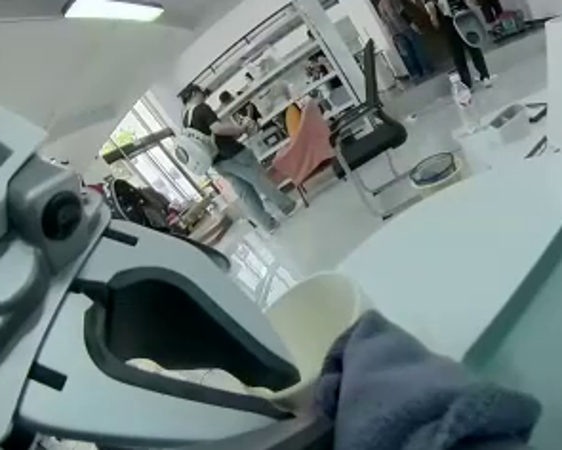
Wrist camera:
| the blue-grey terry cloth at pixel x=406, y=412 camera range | 2.6 in |
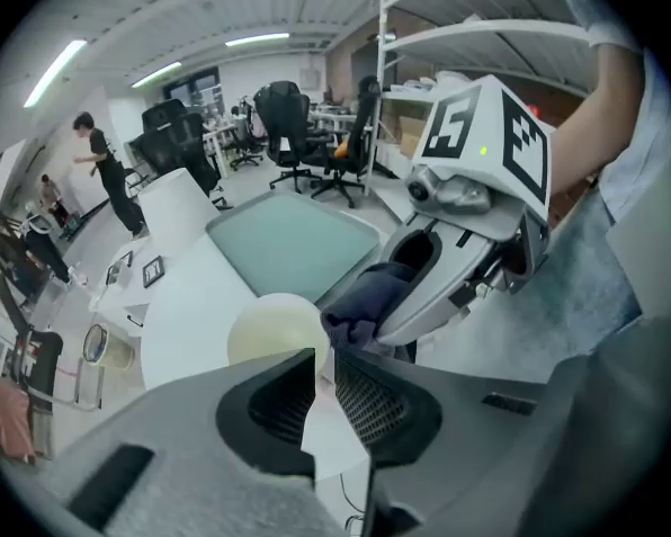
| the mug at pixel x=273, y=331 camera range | 4.9 in |
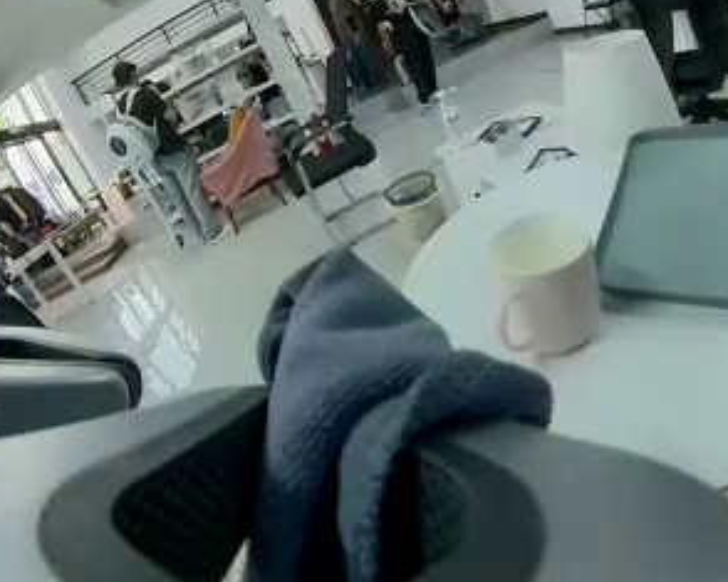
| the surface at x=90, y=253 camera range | 138.8 in |
